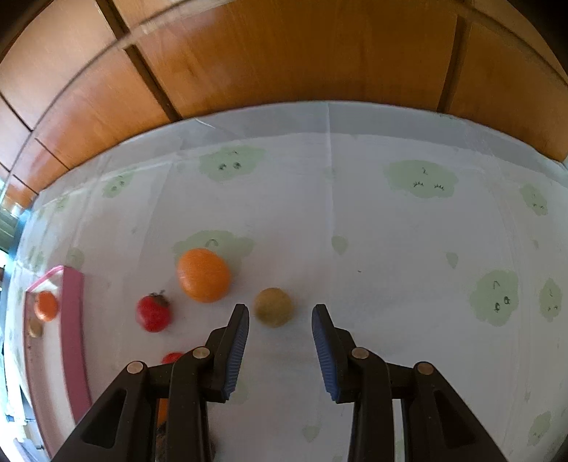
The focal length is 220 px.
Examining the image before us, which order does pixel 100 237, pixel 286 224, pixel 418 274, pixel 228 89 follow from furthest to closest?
pixel 228 89 > pixel 100 237 > pixel 286 224 > pixel 418 274

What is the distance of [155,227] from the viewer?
184mm

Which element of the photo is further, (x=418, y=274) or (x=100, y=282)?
(x=100, y=282)

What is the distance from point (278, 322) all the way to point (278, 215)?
7.8 cm

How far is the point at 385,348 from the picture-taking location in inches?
4.54

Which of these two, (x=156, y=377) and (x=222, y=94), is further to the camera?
(x=222, y=94)

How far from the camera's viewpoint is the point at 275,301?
4.92 inches

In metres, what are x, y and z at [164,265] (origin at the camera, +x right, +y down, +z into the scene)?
(-0.099, 0.027, 0.165)

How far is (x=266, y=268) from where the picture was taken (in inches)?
5.96

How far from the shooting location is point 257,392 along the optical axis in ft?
0.375

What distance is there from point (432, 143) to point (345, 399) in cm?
23.3

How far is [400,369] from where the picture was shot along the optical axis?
0.064 m

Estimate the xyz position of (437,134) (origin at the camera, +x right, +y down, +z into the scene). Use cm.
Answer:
(16.5, -10.9, 18.5)

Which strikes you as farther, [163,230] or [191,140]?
[191,140]

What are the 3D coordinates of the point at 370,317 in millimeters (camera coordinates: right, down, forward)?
(55, 53, 126)

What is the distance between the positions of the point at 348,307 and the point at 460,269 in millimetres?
94

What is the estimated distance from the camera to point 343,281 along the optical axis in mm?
139

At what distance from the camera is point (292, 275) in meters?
0.146

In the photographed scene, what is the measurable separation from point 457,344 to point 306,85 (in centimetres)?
29.8

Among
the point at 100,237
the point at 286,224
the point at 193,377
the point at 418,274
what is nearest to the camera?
the point at 193,377

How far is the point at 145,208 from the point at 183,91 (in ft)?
0.567

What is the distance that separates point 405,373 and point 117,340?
0.701 ft

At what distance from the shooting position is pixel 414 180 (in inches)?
6.45
